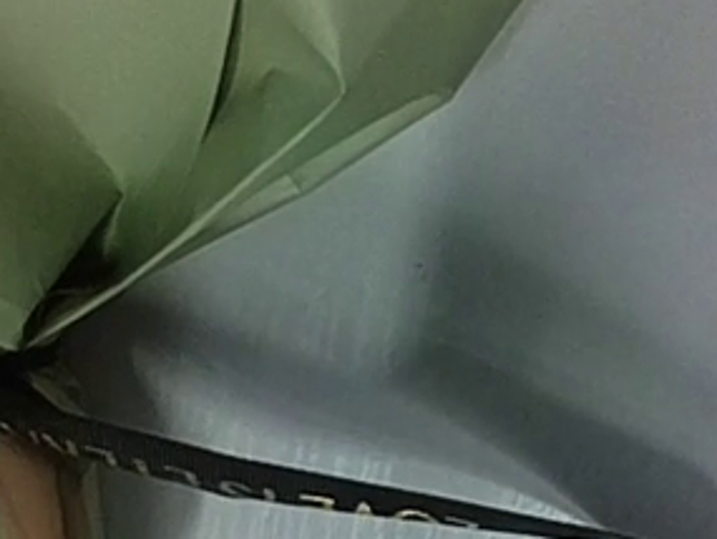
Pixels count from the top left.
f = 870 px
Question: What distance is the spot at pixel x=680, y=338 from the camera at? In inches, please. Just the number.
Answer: 6.5

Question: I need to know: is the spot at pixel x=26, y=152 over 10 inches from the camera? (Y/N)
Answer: N.

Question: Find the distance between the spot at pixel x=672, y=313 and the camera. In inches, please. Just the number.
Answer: 6.5

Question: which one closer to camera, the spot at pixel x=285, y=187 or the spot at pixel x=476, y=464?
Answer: spot at pixel x=285, y=187

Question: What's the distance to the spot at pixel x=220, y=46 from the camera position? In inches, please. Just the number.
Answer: 5.3

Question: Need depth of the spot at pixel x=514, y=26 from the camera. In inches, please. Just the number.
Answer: 6.9

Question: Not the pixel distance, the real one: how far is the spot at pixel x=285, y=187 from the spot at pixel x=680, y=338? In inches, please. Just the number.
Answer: 3.3

